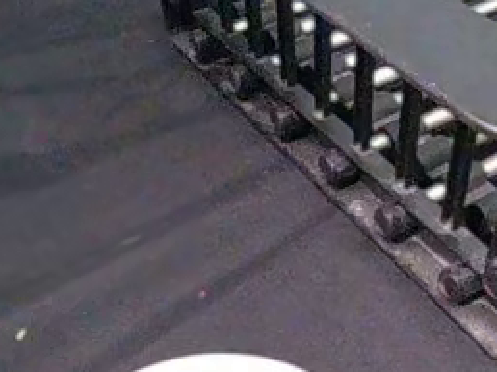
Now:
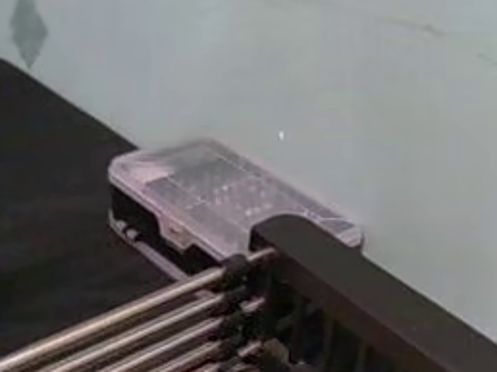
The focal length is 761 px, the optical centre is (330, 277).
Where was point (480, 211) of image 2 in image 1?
out of view
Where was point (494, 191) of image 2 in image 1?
out of view
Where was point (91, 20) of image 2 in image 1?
out of view
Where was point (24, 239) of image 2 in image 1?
out of view
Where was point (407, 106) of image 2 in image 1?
out of view
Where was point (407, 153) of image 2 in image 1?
out of view
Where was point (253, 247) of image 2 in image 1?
out of view
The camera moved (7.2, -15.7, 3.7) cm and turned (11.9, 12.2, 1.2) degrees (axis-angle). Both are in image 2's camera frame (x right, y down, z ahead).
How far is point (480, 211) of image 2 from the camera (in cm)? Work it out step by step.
Same point in image 1: out of view, so can't triangulate
Depth ≈ 41.4 cm
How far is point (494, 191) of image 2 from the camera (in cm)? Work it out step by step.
Same point in image 1: out of view, so can't triangulate
Depth ≈ 40.3 cm
